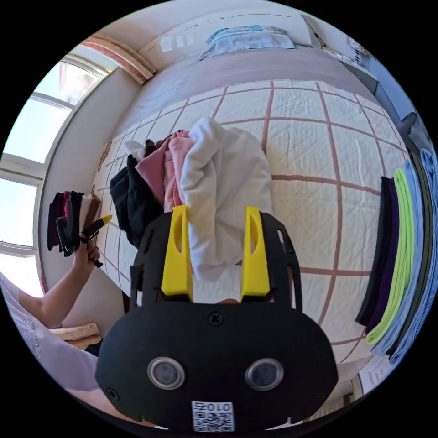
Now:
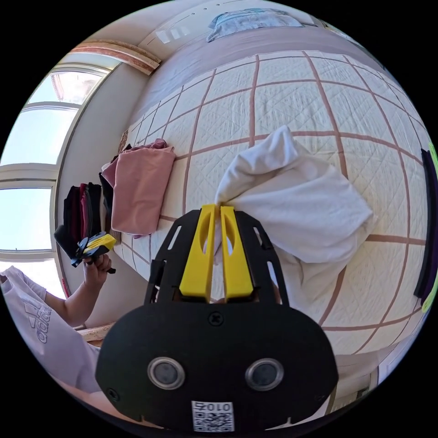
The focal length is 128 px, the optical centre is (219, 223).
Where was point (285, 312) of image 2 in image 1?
on the gripper
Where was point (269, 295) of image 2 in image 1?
on the gripper
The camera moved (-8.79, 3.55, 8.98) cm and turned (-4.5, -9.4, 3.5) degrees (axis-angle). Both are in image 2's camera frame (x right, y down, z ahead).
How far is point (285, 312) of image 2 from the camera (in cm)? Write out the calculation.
Same point in image 1: it moves with the camera, so can't triangulate
Depth ~ 4.5 cm
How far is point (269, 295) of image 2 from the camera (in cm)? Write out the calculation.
Same point in image 1: it moves with the camera, so can't triangulate
Depth ~ 5.7 cm
